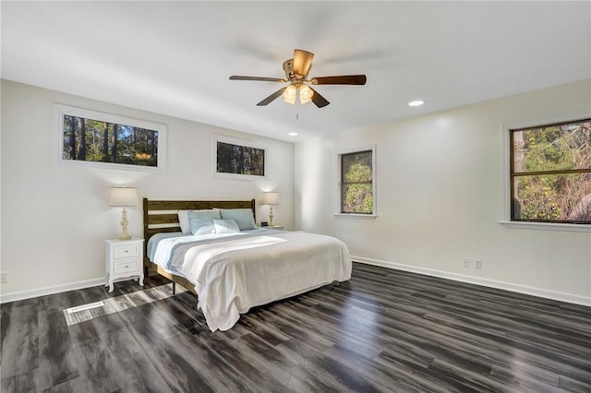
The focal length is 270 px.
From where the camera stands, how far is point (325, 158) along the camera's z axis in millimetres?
5895

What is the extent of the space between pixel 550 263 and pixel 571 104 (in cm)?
192

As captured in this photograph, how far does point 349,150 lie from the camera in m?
5.47

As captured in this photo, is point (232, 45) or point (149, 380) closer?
point (149, 380)

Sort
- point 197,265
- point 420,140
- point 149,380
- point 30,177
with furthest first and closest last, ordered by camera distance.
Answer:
point 420,140 > point 30,177 > point 197,265 > point 149,380

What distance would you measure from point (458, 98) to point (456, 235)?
1.97 meters

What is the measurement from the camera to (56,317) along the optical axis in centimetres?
278

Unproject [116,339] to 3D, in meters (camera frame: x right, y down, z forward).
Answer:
(-1.55, 1.23, 2.37)

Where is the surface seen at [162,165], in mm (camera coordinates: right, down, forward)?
(-2190, -508, 4492)

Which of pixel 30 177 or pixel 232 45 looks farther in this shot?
pixel 30 177

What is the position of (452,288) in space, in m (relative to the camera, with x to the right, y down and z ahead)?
(2.15, 1.25, 3.73)

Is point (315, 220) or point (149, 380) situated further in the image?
point (315, 220)

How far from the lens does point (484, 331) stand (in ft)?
8.21

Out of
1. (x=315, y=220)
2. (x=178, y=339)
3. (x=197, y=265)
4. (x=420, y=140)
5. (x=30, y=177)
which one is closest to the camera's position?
(x=178, y=339)

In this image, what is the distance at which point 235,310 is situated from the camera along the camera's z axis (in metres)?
2.63

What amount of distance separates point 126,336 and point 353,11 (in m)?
3.26

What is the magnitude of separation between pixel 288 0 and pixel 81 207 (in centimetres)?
371

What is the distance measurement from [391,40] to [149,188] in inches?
154

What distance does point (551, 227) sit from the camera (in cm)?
334

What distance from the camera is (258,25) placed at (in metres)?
2.20

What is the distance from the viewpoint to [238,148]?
5.61 meters

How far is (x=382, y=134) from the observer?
16.3 ft

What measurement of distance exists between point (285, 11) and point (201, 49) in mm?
948
